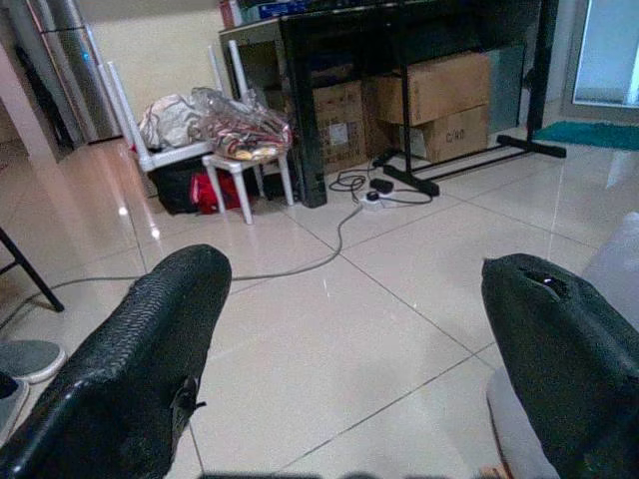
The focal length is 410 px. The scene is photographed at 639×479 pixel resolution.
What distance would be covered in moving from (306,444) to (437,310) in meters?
0.442

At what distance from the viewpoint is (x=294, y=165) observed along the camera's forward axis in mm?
1612

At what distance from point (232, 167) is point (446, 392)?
3.362ft

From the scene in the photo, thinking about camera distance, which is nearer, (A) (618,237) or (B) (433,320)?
(A) (618,237)

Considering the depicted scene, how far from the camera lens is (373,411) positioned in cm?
76.3

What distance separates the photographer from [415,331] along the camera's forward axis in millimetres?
930

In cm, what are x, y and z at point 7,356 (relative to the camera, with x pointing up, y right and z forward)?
(-29.0, -76.5, 97.8)

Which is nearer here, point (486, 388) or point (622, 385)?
point (622, 385)

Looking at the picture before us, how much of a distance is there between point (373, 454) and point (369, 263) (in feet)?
1.923

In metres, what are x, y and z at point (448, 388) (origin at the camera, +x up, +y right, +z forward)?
(-0.293, 0.238, 0.785)

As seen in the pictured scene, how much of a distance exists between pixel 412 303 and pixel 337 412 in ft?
1.152

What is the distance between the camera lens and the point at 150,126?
1656 millimetres

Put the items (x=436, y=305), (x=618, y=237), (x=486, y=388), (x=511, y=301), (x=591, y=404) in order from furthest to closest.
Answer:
(x=436, y=305) > (x=486, y=388) > (x=618, y=237) > (x=511, y=301) > (x=591, y=404)

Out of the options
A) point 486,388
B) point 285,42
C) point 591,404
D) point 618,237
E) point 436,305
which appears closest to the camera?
point 591,404

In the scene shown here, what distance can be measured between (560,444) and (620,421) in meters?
0.015

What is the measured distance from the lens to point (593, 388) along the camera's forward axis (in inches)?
2.62

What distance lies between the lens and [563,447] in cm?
7.4

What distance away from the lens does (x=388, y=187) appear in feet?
5.009

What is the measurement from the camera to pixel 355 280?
113.3cm

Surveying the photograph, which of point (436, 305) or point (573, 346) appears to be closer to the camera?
point (573, 346)

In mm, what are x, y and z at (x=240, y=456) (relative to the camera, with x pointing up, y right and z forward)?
(-390, -150, 719)

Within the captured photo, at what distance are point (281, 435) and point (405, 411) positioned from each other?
0.234 metres

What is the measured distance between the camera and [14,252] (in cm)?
110.3
